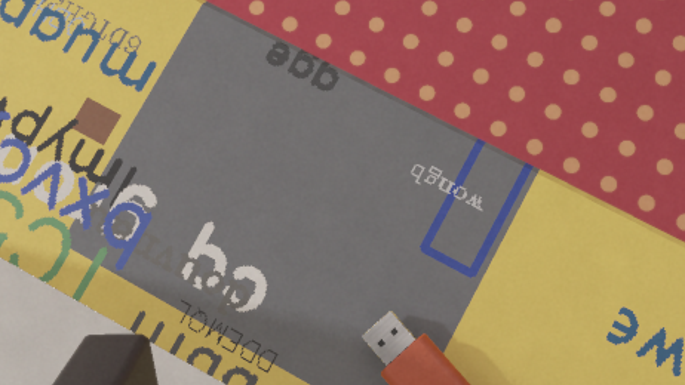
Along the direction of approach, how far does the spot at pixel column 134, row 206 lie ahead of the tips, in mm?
117 millimeters
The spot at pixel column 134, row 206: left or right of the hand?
Left
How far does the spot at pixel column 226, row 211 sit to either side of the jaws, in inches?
Left by 2.6 inches
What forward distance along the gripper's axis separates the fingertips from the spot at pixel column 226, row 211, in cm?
11.5 centimeters
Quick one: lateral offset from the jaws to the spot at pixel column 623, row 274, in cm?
Right by 6.2 centimeters
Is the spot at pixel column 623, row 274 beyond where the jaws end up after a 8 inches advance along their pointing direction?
No
